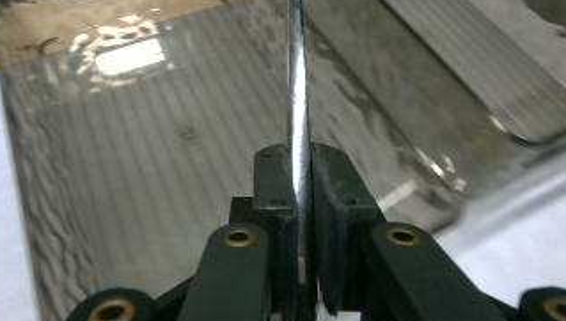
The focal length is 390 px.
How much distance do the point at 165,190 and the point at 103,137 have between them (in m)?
0.06

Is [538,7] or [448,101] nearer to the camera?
[448,101]

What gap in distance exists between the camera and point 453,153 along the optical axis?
8.24 inches

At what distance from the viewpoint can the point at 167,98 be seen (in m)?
0.26

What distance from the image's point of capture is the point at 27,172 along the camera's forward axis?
6.08 inches

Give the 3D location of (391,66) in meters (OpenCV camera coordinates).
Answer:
(0.064, -0.056, 0.228)

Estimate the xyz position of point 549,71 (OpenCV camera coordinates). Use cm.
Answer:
(20.3, -6.8, 29.9)

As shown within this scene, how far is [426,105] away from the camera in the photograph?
0.21m

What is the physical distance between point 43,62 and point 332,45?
21.1 cm

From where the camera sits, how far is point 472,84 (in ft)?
0.95

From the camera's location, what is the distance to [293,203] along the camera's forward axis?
3.26 inches

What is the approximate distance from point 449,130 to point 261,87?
0.419 ft

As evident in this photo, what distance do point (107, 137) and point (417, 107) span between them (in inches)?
7.53

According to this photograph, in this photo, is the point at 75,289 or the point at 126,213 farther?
the point at 126,213

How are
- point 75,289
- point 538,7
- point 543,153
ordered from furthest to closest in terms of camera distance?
1. point 538,7
2. point 543,153
3. point 75,289

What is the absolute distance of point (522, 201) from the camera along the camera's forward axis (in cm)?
24.5

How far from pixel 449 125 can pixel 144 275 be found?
17.8cm

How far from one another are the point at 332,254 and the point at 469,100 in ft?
0.45

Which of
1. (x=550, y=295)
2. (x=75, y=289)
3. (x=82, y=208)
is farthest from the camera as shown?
(x=82, y=208)

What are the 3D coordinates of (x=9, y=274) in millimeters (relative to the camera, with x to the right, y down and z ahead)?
(-146, 61, 198)

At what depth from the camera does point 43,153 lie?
190 millimetres

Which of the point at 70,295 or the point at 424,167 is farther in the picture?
the point at 424,167

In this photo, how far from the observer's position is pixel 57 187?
191 millimetres
